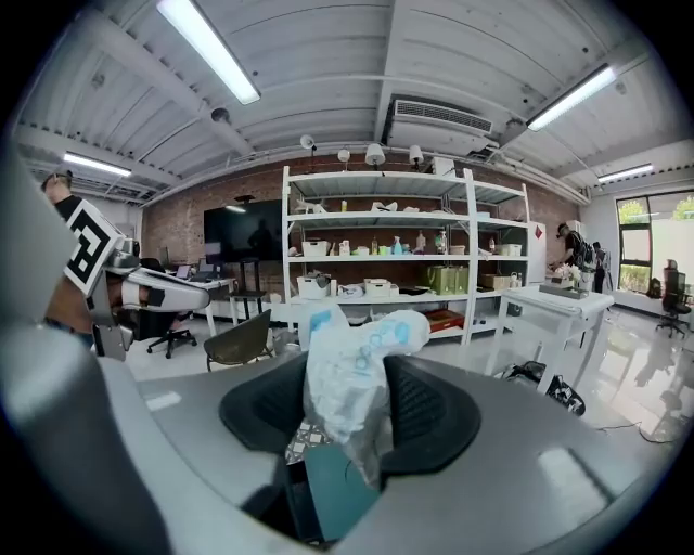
Q1. How much is the distance from the spot at pixel column 310, row 194 to the spot at pixel column 293, row 260 in metres?
A1. About 0.96 m

Q2. What's the distance to the spot at pixel column 406, row 243 from the camera position in metres?
A2. About 2.07 m

Q3. Tell me how far into the scene the spot at pixel column 293, row 260 sits, measured from the camera. Use metres.
A3. About 1.54 m

Q4. Give me the direct distance from the spot at pixel column 258, row 346 to the spot at pixel column 280, row 221. Use metres.
A4. About 1.29 m

Q5. what is the distance from camera to the spot at pixel column 381, row 169 minus the distance to the spot at pixel column 280, row 221
Use metres.
A5. About 0.30 m

